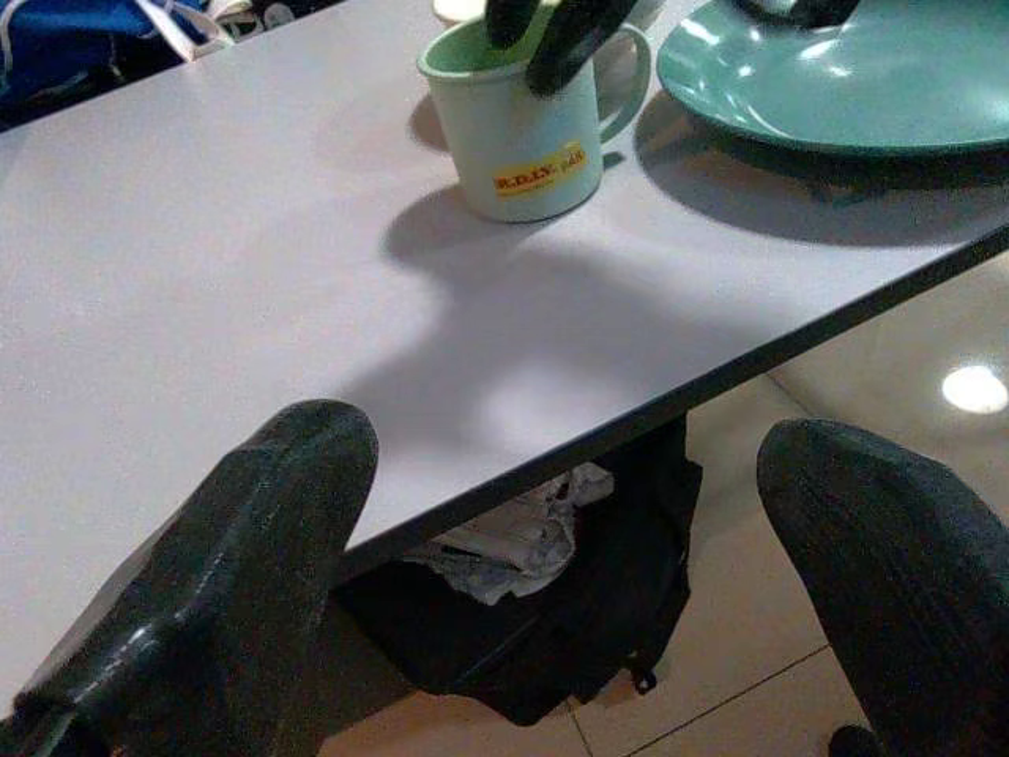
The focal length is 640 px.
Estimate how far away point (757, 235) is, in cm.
27.5
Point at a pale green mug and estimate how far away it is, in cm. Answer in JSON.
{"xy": [527, 150], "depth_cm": 28.8}
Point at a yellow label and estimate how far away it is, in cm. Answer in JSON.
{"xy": [516, 180], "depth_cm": 30.2}
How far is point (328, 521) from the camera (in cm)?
8.4
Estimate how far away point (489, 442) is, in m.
0.238
